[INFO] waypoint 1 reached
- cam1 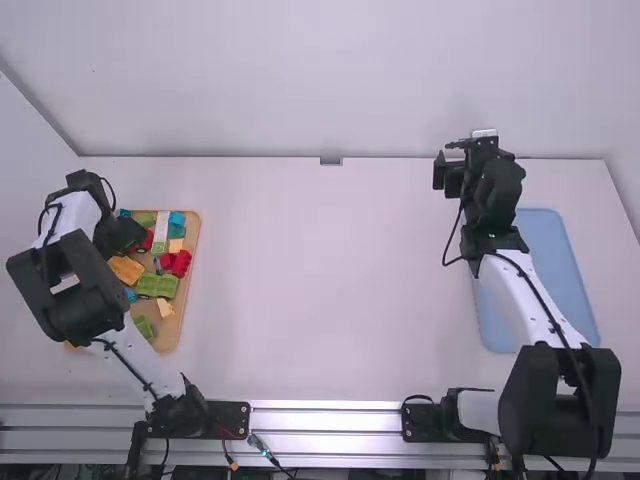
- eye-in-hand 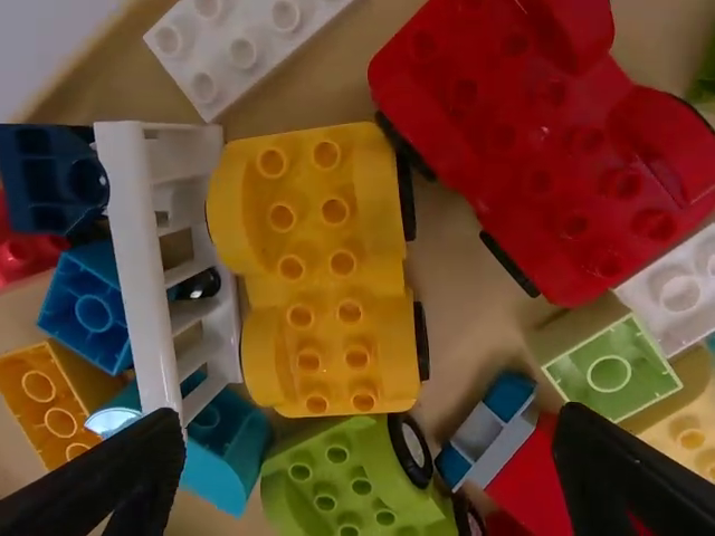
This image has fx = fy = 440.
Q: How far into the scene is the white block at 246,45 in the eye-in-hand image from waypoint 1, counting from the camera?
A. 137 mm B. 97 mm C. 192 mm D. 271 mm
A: A
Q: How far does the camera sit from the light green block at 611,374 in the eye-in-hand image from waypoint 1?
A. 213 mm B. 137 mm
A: B
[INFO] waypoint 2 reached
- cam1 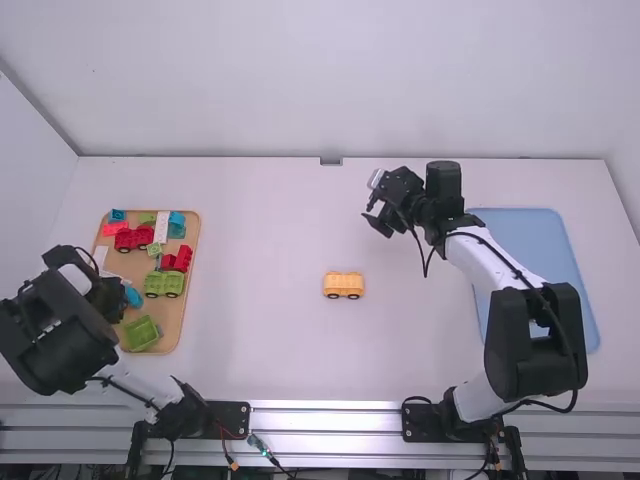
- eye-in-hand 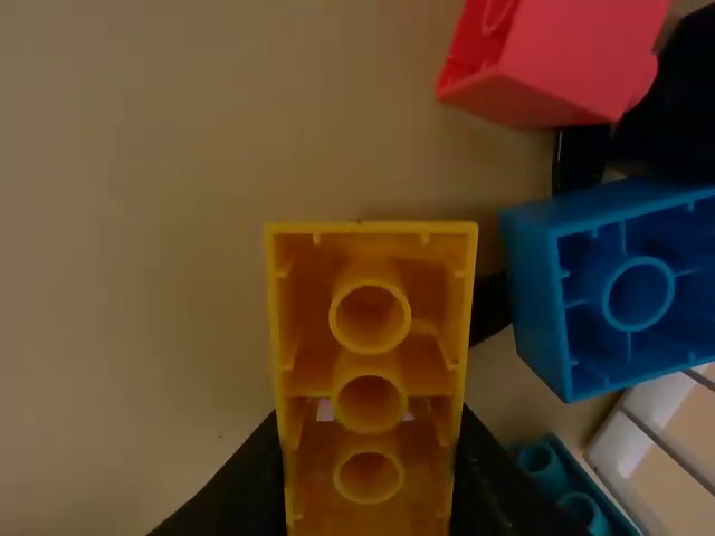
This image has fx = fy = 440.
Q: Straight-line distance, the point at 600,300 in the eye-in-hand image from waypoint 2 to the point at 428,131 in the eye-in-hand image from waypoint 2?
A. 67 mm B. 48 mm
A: B
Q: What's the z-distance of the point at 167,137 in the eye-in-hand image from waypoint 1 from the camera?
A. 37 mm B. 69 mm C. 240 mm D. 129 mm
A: D
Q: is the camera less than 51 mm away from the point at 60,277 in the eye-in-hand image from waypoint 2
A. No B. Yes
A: A
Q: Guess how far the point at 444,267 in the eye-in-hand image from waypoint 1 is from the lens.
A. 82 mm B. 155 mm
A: B
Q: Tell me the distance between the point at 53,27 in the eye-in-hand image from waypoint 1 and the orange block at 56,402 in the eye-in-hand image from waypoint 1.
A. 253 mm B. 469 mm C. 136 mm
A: C
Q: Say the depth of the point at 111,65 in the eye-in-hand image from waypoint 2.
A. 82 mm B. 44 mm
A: A
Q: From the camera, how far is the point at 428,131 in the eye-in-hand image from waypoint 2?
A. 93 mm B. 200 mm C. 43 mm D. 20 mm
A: A
